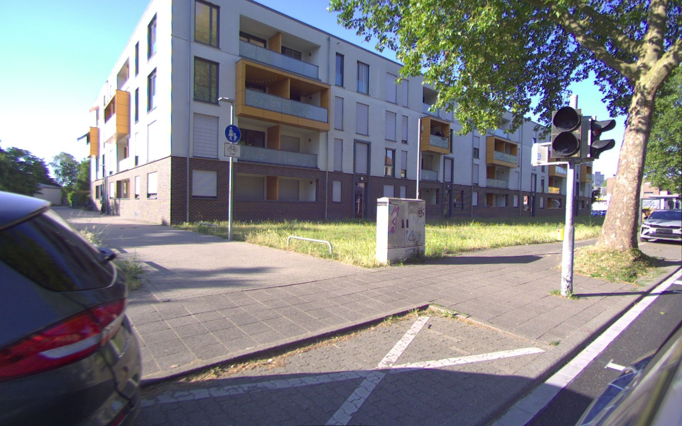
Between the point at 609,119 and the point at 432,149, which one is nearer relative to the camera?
the point at 609,119

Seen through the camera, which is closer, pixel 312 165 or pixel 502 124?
pixel 502 124

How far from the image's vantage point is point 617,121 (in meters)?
5.52

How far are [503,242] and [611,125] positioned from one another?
7.26m

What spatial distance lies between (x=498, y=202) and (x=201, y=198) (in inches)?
1471

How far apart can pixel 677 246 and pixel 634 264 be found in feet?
29.9

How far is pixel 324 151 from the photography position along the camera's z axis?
24349 mm

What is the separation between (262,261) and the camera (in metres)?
7.55

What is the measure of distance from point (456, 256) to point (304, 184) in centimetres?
1747

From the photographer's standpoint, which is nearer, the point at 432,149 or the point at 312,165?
the point at 312,165

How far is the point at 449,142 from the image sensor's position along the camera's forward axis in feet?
108

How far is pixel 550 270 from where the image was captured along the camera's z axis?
7.82 meters

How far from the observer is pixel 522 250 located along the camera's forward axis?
409 inches

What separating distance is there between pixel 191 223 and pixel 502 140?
118 ft

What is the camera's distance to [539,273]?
735cm

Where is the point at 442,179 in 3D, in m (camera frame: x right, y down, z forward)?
(10.11, -2.68, 33.67)

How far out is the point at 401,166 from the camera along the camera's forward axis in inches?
1166

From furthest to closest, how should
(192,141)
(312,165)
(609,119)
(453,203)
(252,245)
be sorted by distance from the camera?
(453,203) > (312,165) > (192,141) > (252,245) > (609,119)

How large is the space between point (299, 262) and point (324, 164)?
17.4 metres

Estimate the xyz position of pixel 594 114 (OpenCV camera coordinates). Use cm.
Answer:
(434, -153, 593)

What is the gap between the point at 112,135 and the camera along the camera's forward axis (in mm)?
27145

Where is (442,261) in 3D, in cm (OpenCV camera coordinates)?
(249, 120, 831)

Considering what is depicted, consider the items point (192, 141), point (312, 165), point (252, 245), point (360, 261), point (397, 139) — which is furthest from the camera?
point (397, 139)
